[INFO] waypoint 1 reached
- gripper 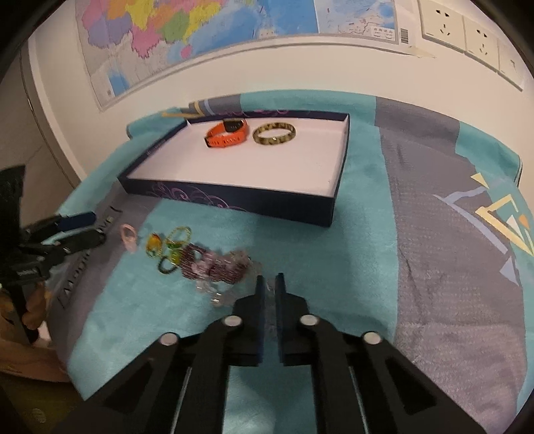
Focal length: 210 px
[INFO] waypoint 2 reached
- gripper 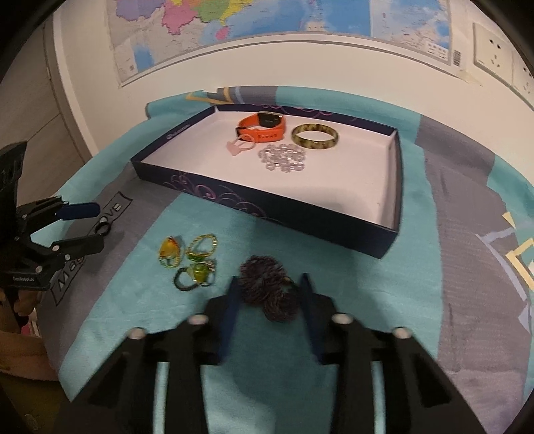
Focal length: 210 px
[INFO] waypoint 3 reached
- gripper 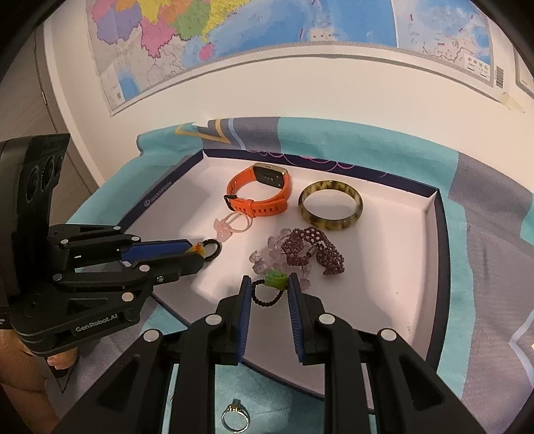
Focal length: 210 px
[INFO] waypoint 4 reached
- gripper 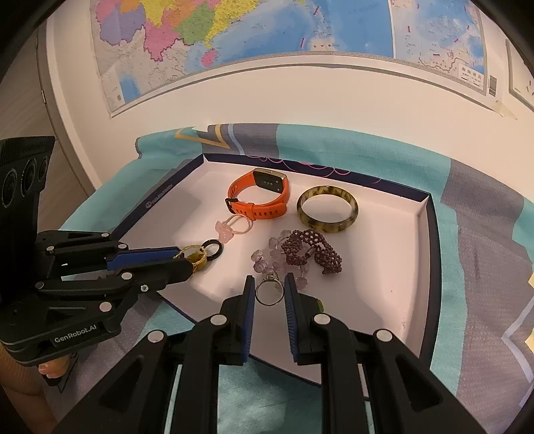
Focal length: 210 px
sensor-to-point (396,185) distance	0.173 metres.
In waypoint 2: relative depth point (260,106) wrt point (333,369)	0.184 metres.
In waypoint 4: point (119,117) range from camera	0.453 metres.
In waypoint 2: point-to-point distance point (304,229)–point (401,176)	0.096 metres.
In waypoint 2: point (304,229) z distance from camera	0.148 metres.
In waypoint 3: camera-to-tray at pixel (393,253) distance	0.144 metres.
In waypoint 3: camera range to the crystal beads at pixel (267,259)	0.155 metres.
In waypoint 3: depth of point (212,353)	0.065 metres.
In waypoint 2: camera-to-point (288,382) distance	0.089 metres.
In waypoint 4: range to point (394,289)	0.133 metres.
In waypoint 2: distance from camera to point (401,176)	0.141 metres.
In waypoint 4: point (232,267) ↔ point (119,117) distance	0.664 metres.
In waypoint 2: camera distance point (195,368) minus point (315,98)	-0.238 metres.
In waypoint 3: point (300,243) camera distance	0.146 metres.
